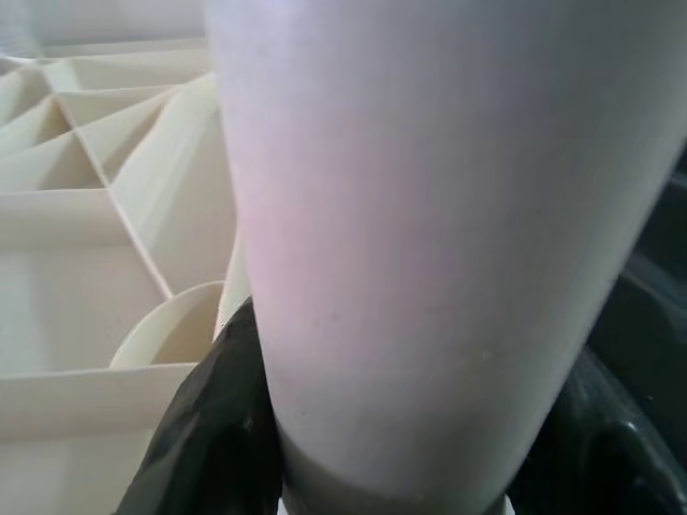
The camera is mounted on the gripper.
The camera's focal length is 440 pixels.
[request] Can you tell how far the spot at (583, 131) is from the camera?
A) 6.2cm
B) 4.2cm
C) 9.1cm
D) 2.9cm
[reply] B
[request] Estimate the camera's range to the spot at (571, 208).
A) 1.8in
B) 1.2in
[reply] A
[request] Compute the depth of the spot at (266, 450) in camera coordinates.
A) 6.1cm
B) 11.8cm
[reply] A
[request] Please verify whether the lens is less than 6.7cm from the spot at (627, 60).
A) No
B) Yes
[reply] B
